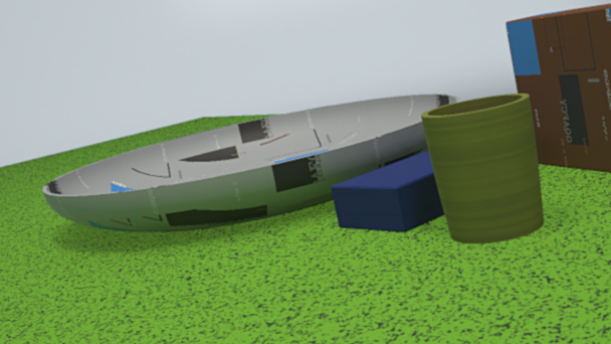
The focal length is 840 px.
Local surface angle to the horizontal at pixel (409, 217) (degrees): 90
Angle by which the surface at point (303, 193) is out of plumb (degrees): 55
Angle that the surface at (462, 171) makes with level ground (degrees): 87
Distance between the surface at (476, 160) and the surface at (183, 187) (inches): 6.4
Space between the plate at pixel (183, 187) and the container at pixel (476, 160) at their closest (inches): 3.0
